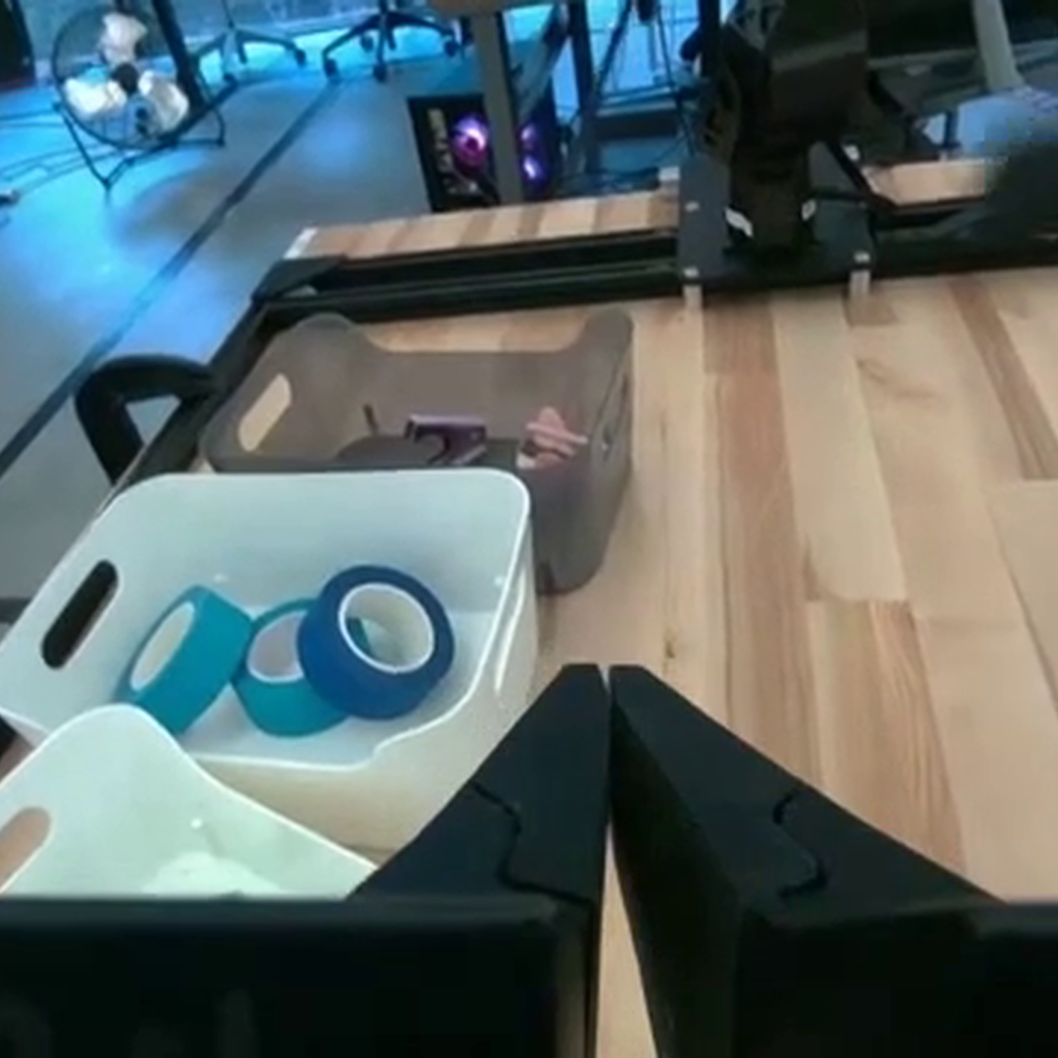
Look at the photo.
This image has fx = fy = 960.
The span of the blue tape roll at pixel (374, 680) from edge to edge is 6 cm.
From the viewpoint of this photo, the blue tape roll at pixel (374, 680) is 37 cm away.
